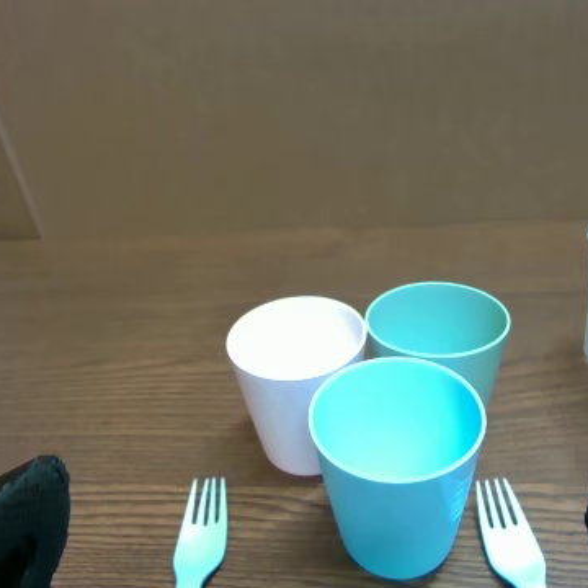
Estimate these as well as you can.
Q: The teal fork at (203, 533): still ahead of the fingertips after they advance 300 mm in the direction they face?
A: nope
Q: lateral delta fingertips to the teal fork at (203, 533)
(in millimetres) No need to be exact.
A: 67 mm left
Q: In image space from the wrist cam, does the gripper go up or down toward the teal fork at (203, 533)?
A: down
